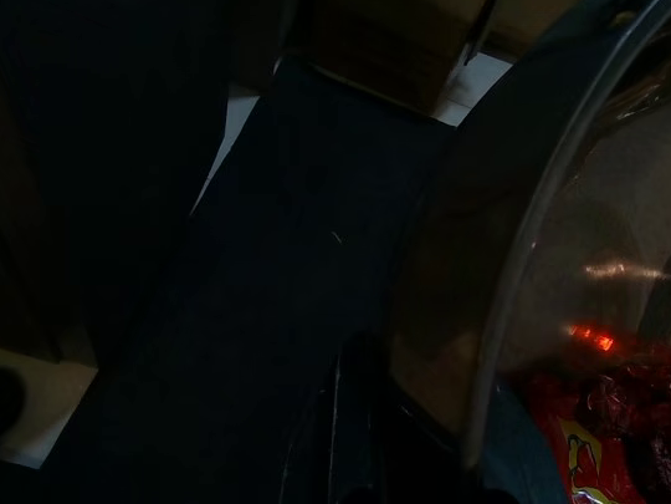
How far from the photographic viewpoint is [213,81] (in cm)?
81.3

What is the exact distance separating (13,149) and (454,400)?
422mm

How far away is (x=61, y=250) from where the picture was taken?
0.49 meters

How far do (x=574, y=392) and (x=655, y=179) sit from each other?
6.8 cm

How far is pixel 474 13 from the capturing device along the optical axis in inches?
40.17

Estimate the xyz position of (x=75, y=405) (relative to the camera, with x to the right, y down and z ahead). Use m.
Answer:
(-0.357, 0.210, 0.697)

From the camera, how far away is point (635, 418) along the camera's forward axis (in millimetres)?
155

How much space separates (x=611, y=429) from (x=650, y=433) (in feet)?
0.05

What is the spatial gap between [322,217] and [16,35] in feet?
2.16

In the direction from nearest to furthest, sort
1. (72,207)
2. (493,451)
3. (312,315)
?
1. (493,451)
2. (72,207)
3. (312,315)

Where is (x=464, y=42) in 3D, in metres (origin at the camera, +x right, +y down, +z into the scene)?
(0.279, -0.453, 1.082)

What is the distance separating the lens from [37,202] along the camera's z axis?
43.3cm

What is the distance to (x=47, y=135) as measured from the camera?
0.41 metres

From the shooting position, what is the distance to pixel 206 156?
2.928 ft

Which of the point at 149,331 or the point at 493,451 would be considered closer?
the point at 493,451

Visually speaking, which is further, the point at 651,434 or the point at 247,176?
the point at 247,176

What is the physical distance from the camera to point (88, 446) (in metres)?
0.67

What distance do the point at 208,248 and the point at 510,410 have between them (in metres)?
0.85

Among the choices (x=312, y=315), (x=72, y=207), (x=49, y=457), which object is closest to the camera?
(x=72, y=207)

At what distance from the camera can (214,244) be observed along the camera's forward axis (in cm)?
89.2

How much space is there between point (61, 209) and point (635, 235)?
18.29 inches

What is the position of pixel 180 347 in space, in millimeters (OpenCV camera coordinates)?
(-240, 149, 785)

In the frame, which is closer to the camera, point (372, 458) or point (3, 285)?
point (372, 458)
